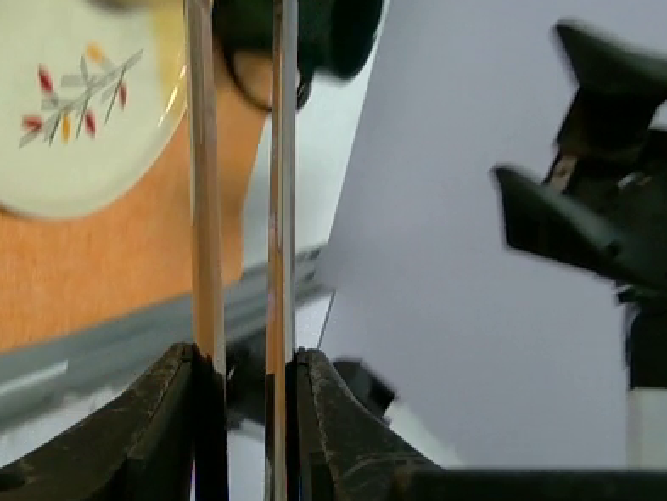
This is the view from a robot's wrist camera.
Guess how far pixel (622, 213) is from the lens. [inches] Around 16.1 in.
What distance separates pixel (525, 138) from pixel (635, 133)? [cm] It comes to 39.2 cm.
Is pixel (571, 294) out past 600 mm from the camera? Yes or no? yes
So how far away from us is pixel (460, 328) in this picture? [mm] Its depth is about 846 mm.
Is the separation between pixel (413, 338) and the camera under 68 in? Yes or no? yes
